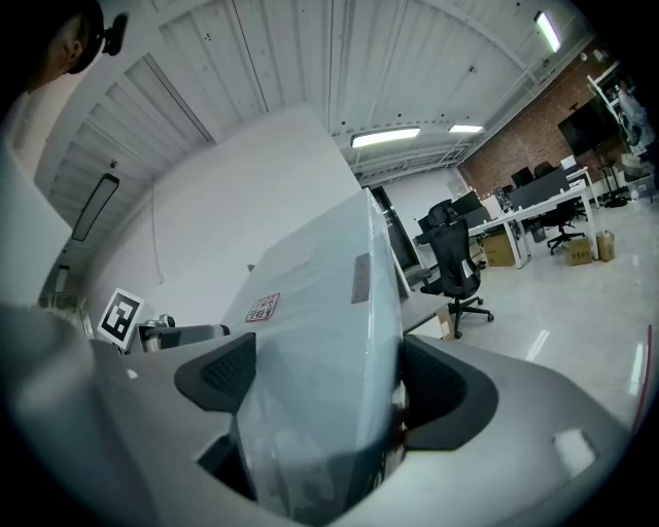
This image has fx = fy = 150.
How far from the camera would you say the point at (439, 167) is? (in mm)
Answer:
3873 mm
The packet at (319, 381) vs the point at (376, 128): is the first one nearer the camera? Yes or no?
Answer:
Yes
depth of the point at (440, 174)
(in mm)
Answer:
3891 mm
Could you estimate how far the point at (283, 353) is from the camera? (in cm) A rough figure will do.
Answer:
8 cm
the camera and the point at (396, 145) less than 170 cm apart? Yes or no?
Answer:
No
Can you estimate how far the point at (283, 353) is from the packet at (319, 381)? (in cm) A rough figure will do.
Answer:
3 cm
